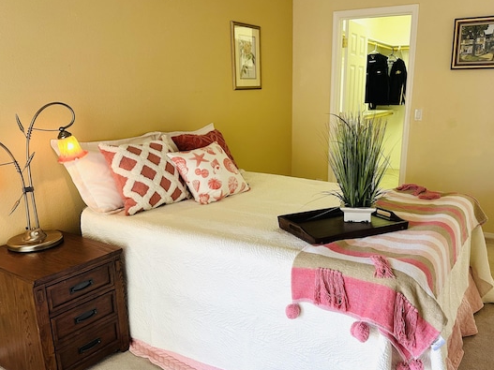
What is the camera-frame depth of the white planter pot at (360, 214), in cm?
194.3
